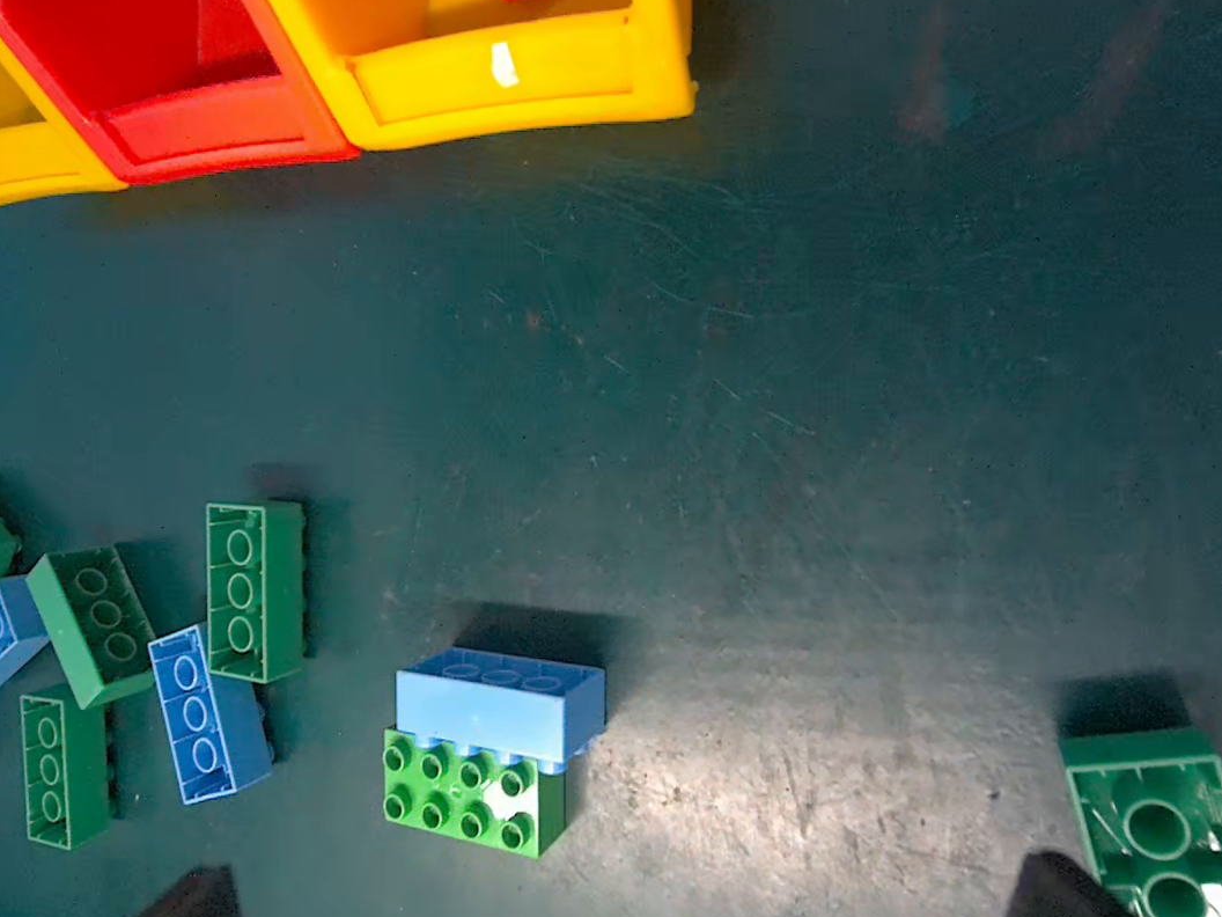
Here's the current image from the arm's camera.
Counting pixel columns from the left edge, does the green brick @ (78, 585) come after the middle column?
No
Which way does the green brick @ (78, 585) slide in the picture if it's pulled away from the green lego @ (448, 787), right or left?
Left
